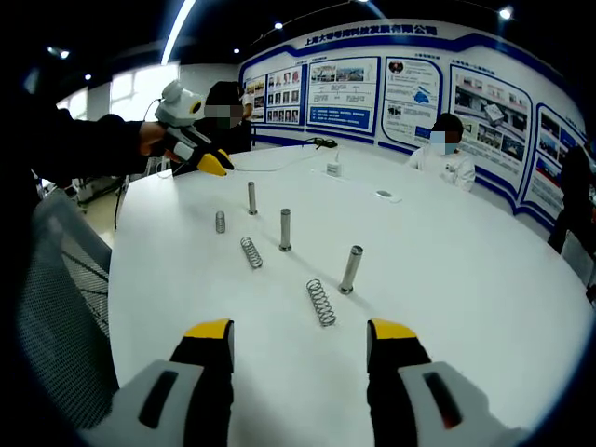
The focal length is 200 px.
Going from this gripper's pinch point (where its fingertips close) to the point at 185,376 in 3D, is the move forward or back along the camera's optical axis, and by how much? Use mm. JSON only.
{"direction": "back", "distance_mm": 79}

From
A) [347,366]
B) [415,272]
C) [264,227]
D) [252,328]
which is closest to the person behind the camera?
[347,366]

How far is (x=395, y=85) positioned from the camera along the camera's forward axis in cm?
152.9

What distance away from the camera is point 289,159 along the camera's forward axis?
72.5 cm

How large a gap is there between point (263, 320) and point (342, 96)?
2.701 m

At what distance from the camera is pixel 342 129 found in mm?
2313

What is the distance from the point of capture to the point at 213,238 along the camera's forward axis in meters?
0.273

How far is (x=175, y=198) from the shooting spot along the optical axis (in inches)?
15.58

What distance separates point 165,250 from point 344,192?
1.286 feet

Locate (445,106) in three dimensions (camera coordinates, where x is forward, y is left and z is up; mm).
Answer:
(1244, -1426, 1222)

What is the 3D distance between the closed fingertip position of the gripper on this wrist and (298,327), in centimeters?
4.9

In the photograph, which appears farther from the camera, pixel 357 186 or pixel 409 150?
pixel 409 150

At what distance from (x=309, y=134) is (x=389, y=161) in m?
2.162

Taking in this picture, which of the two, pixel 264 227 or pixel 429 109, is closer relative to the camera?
pixel 264 227

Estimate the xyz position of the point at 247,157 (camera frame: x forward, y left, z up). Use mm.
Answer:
(750, 222, 299)

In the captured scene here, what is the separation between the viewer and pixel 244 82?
3437 mm

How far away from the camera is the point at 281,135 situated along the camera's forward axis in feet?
10.529

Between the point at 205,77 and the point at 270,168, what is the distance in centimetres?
452.5

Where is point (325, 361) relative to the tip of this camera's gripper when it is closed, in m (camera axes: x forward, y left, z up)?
(0.010, -0.016, -0.048)

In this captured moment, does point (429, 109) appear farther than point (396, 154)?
No

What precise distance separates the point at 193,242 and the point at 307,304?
19.2cm

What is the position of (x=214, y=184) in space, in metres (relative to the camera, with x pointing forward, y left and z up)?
(0.472, 0.228, 0.120)

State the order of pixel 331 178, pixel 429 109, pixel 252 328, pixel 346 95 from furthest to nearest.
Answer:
pixel 346 95, pixel 429 109, pixel 331 178, pixel 252 328

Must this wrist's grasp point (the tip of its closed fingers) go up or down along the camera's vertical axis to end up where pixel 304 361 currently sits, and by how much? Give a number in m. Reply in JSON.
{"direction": "down", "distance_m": 0.047}

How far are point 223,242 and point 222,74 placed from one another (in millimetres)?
5020

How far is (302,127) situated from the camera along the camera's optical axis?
110.15 inches

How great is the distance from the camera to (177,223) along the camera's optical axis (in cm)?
30.2
